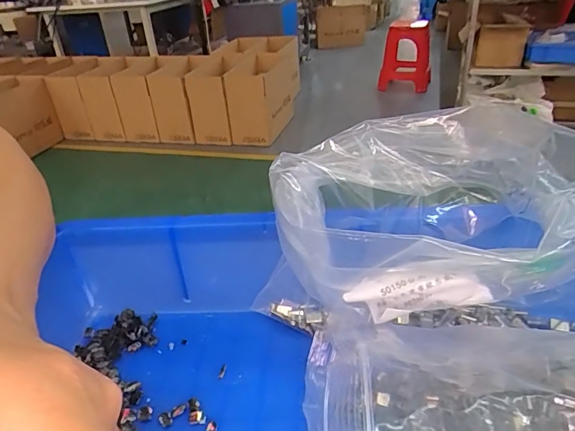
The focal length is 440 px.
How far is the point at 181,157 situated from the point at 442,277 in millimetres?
2822

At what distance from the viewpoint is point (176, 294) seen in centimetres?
31.5

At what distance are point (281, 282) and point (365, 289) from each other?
0.09 meters

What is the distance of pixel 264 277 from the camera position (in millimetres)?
302

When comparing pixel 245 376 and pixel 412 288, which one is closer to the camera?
pixel 412 288

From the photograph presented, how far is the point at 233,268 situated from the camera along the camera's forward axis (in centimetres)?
30.3

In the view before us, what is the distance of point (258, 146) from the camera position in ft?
8.92

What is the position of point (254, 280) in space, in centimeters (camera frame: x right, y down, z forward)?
(-2.3, 4.5, 30.4)

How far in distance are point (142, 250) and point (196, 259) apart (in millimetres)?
37

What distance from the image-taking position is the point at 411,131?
268 millimetres

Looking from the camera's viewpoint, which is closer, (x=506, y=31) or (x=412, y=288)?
(x=412, y=288)

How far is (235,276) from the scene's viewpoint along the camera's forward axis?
11.99 inches

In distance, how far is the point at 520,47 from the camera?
7.183 ft

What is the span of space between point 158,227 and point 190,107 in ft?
8.74

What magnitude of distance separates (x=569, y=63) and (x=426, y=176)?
2172 millimetres

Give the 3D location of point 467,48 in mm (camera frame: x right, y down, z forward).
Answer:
(1055, -983, 2612)

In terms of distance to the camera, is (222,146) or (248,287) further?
(222,146)

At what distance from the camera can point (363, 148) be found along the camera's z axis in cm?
26.4

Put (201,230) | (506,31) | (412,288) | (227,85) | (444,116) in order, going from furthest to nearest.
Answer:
(227,85), (506,31), (201,230), (444,116), (412,288)

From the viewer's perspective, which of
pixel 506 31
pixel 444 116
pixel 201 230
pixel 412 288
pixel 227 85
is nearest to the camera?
pixel 412 288

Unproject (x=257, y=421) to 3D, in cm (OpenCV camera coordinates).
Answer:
(-1.6, 11.3, 24.2)

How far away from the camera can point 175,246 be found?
29.9 cm

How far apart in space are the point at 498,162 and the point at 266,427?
0.675 feet
